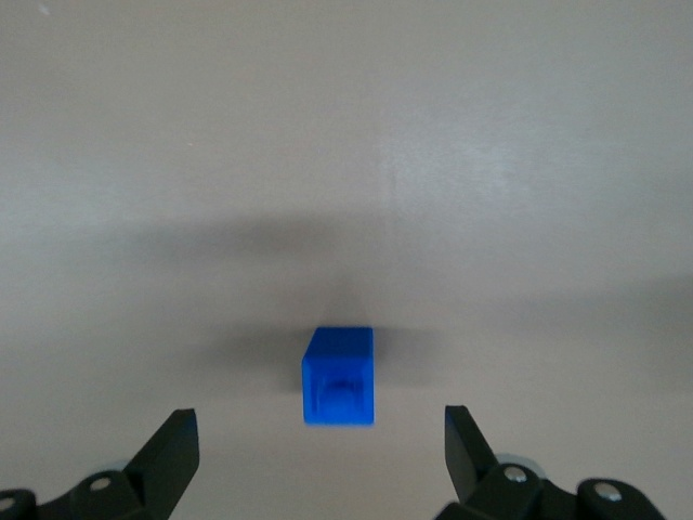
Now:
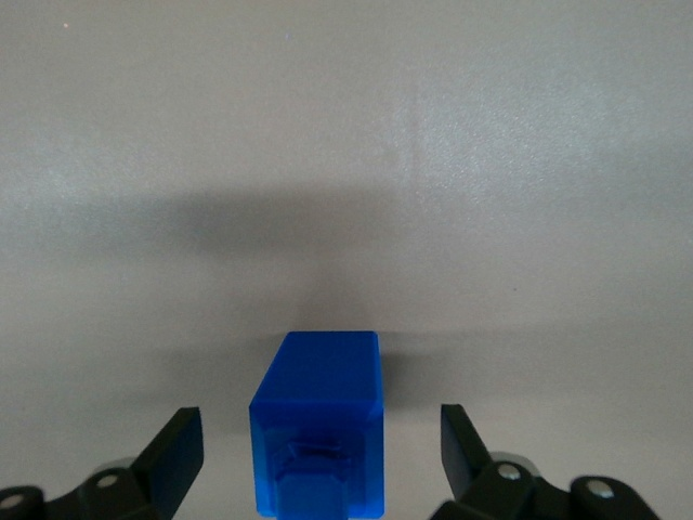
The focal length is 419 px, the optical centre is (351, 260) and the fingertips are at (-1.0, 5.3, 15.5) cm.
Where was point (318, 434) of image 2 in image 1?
[338, 379]
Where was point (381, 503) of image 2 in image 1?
[372, 417]
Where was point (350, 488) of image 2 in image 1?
[355, 402]
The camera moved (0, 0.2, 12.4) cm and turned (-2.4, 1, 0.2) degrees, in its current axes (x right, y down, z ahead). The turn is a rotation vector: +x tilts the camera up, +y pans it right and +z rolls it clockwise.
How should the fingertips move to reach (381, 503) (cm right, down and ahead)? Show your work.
In image 1: (372, 417)
Lens distortion: small
With the camera's turn undone = (372, 417) rotated by (2.4, -1, -0.2) degrees = (365, 397)
Disparity in y = 397 − 503 = -106 px
Pixels from centre = 397 − 260 = 137 px
Depth = (focal length × move down − pixels from centre × move ahead) ÷ disparity = (419 × 0.2 − 137 × 12.4) ÷ (-106) = (83.8 − 1698.8) ÷ (-106) = -1615 ÷ (-106) = 15.2 cm
Right of the camera = (x − centre x) × depth ÷ focal length = (381 − 351) × 15.2 ÷ 419 = 1.1 cm
Down from the camera = (y − centre y) × depth ÷ focal length = (503 − 260) × 15.2 ÷ 419 = 8.8 cm
From the fingertips = (right, down, depth) − fingertips = (1.1, 8.8, 15.2) − (-1.0, 5.3, 15.5) = (2.1, 3.5, -0.3) cm
Between the fingers? no
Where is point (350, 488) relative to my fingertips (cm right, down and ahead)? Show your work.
In image 1: (355, 402)
Lens distortion: small
With the camera's turn undone = (355, 402) rotated by (2.4, -1, -0.2) degrees = (348, 383)
Disparity in y = 383 − 488 = -105 px
Pixels from centre = 383 − 260 = 123 px
Depth = (focal length × move down − pixels from centre × move ahead) ÷ disparity = (419 × 0.2 − 123 × 12.4) ÷ (-105) = (83.8 − 1525.2) ÷ (-105) = -1441.4 ÷ (-105) = 13.7 cm
Right of the camera = (x − centre x) × depth ÷ focal length = (350 − 351) × 13.7 ÷ 419 = 0.0 cm
Down from the camera = (y − centre y) × depth ÷ focal length = (488 − 260) × 13.7 ÷ 419 = 7.5 cm
From the fingertips = (right, down, depth) − fingertips = (0.0, 7.5, 13.7) − (-1.0, 5.3, 15.5) = (1.0, 2.2, -1.8) cm
Between the fingers? no
